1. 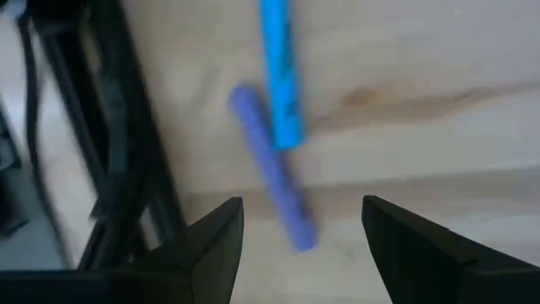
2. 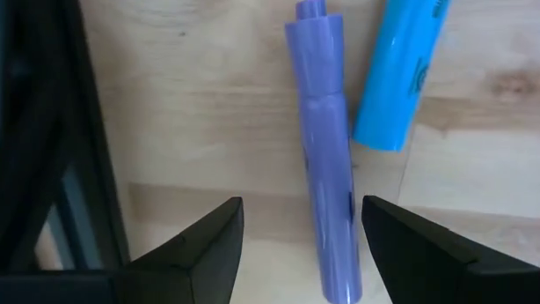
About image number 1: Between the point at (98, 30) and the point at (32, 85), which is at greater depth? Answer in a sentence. The point at (32, 85) lies farther out.
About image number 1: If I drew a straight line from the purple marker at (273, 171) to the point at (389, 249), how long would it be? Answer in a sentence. That's roughly 11.6 centimetres.
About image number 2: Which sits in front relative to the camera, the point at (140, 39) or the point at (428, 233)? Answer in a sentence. Pretty sure it's the point at (428, 233).
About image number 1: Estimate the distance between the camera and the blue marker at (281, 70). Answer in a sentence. The blue marker at (281, 70) sits about 17.2 centimetres away.
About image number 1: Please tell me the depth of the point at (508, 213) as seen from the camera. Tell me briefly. Somewhere near 16.4 centimetres.
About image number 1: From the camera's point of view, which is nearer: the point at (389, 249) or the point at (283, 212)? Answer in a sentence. The point at (389, 249) is nearer the lens.
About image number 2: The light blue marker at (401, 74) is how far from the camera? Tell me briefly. 8.9 centimetres from the camera.
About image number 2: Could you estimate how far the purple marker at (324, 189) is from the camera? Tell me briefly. Estimated at 10.0 centimetres.
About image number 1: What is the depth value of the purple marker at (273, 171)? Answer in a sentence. The purple marker at (273, 171) sits about 19.5 centimetres away.
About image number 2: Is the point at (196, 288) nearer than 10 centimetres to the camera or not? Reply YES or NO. YES
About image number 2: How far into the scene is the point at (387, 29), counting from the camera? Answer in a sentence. That's 8.6 centimetres.
